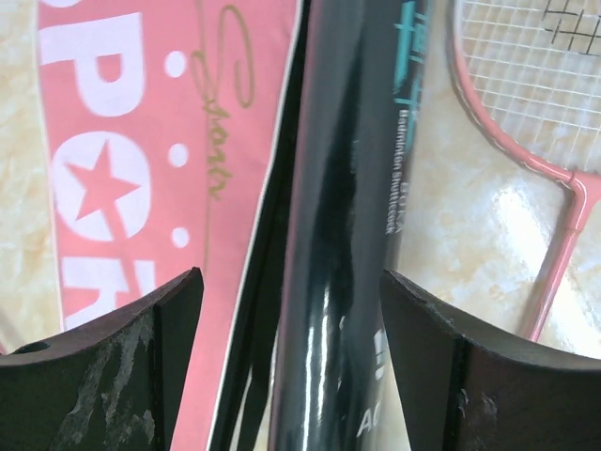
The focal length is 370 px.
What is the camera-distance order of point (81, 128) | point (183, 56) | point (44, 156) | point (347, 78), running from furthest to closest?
point (44, 156), point (81, 128), point (183, 56), point (347, 78)

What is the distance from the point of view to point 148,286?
11.66 inches

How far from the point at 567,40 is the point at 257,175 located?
7.66 inches

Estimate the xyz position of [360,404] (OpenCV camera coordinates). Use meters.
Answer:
(0.031, 0.092, 0.192)

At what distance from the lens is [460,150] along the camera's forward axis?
225 millimetres

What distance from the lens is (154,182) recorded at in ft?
0.94

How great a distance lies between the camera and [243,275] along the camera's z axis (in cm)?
25.9

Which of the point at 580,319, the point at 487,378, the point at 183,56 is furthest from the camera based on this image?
the point at 183,56

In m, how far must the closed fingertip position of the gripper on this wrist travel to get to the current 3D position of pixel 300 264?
0.04

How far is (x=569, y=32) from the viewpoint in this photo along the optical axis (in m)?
0.20

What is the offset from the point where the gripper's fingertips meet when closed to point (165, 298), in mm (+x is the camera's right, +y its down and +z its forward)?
(-36, 0, -41)

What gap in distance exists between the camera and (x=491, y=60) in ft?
0.70

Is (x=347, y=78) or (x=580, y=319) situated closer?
(x=347, y=78)

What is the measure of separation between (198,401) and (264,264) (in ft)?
0.41

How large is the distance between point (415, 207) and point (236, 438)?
0.738 feet

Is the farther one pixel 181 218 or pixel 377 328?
pixel 181 218

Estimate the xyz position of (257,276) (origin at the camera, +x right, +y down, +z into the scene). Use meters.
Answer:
(-0.030, 0.034, 0.259)

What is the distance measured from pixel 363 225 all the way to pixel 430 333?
88 millimetres

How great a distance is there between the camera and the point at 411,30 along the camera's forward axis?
0.554ft

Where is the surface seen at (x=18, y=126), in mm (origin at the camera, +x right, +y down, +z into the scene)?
(-274, -99, 354)

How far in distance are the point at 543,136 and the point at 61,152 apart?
0.36 m

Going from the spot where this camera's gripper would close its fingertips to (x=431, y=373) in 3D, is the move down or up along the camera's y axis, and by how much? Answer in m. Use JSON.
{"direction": "down", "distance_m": 0.017}

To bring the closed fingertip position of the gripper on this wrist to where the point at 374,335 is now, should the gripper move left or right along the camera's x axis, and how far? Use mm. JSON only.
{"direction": "right", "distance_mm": 42}

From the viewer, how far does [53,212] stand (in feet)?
1.06

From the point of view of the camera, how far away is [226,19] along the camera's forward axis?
24.8cm

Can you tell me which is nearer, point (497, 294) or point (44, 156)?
point (497, 294)

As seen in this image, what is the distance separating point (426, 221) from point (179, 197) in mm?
179
